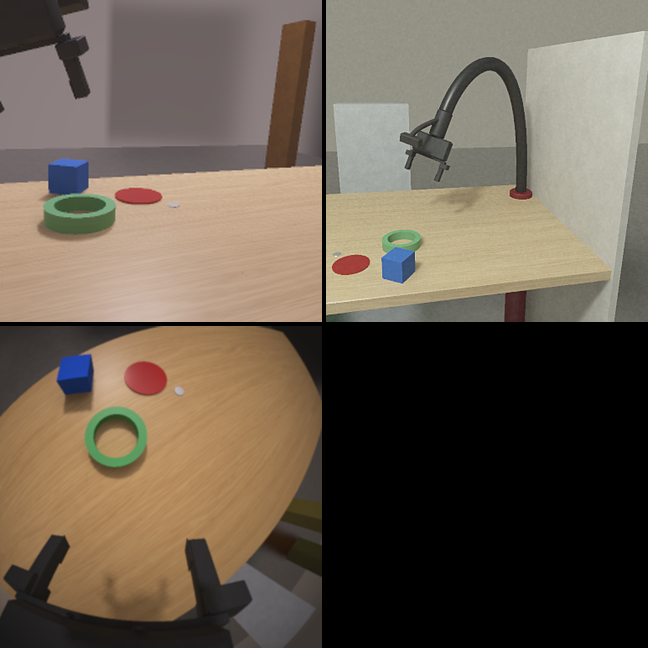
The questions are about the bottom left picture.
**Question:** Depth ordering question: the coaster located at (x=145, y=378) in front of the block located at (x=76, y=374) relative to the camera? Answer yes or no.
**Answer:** No

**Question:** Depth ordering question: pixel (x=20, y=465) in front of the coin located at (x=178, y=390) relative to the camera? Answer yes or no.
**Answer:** Yes

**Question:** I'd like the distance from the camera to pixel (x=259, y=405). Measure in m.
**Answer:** Looks like 0.350 m.

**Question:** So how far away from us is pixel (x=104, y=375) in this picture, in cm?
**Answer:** That's 23.6 cm.

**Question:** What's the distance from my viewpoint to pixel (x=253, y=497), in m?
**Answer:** Around 0.362 m.

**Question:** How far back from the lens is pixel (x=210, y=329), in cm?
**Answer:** About 28.9 cm.

